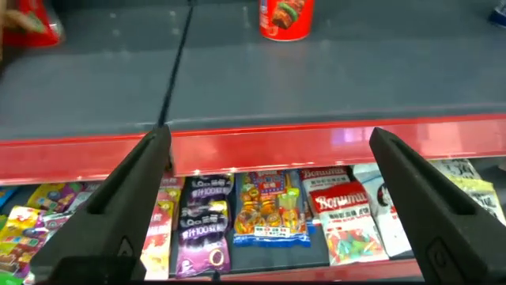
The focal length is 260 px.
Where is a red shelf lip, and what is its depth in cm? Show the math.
Location: (239, 150)
Endpoints: (338, 122), (340, 164)
Size in pixels = √((340 - 338)² + (164 - 122)²) = 42 px
True size ≈ 3.8 cm
Distance = focal length · true size / size in pixels = 260 · 3.8 / 42 = 23.5 cm
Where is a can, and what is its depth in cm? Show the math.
Location: (285, 14)
Endpoints: (259, 20), (311, 20)
Size in pixels = 311 - 259 = 52 px
True size ≈ 6.3 cm
Distance = focal length · true size / size in pixels = 260 · 6.3 / 52 = 31.5 cm
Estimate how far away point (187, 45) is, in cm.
31.9
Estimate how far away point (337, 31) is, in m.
0.340
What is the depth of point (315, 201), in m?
0.587
